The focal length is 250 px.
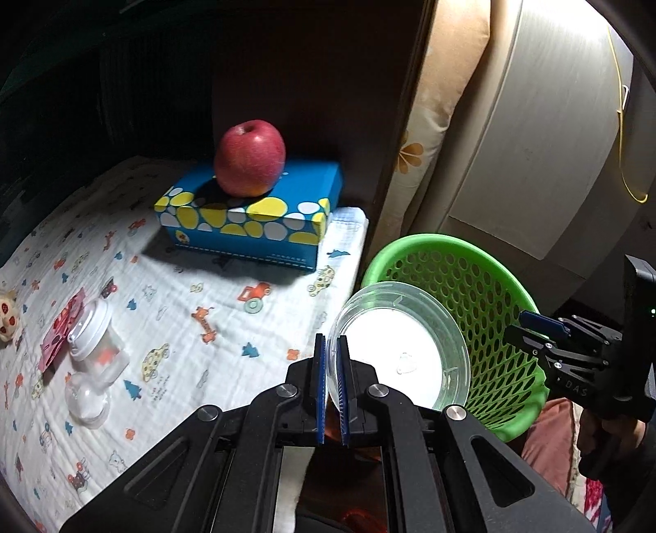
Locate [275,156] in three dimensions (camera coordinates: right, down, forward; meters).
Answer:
(-0.055, -0.130, 0.241)

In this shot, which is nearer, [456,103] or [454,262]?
[454,262]

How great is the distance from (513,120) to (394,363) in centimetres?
57.5

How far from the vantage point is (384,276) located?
0.925ft

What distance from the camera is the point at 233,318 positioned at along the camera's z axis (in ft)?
0.866

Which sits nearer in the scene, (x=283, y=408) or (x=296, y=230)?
(x=283, y=408)

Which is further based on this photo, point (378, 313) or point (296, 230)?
point (296, 230)

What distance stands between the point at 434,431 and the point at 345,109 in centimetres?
35.9

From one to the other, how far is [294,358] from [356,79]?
34.7 centimetres

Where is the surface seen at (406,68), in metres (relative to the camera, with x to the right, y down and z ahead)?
(0.099, -0.264, 0.223)

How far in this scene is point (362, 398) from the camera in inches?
3.10

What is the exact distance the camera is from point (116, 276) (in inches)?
10.93

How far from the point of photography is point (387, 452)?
55 mm

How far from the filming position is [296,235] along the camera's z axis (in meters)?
0.262

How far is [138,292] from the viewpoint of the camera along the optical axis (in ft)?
0.885

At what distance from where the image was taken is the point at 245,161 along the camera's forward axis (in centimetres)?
22.3

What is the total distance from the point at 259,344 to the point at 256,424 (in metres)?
0.194

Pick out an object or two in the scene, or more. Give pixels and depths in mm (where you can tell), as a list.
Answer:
- cream cabinet (533, 164)
- blue spotted tissue box (254, 222): 257 mm
- clear round plastic lid (402, 357)
- clear small bottle (96, 349)
- red apple (250, 158): 223 mm
- green mesh basket (492, 320)
